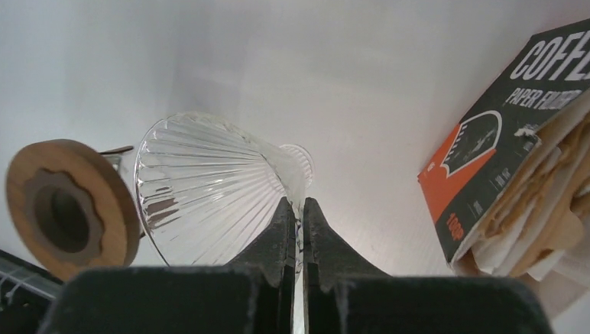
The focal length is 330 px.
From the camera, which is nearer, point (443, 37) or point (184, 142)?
point (184, 142)

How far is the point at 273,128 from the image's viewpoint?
30.8cm

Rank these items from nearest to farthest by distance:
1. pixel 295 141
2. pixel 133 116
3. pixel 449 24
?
pixel 449 24 < pixel 295 141 < pixel 133 116

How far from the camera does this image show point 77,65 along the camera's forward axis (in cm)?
36.0

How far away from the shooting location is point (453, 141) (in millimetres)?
243

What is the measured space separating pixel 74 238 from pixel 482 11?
32.6 centimetres

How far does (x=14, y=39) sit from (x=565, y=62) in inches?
20.10

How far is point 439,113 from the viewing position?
0.851 ft

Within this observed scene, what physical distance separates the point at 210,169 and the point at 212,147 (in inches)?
0.53

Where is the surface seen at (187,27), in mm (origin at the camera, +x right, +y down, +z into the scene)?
(-100, -130, 308)

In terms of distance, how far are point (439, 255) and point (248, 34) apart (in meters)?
0.260

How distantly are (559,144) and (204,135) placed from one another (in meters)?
0.164

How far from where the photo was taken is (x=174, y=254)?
0.572ft

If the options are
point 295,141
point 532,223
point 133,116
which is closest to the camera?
point 532,223

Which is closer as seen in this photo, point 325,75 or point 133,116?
point 325,75

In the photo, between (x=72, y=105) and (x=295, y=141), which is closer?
(x=295, y=141)

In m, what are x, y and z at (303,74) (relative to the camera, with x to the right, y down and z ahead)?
(0.008, -0.080, 0.286)

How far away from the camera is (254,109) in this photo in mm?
309

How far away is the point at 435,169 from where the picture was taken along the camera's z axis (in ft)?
0.799

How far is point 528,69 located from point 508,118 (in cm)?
4.6

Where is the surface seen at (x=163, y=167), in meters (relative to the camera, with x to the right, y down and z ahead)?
(-0.067, 0.000, 0.170)

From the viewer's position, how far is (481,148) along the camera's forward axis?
0.191 meters

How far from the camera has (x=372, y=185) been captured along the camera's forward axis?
0.292 metres
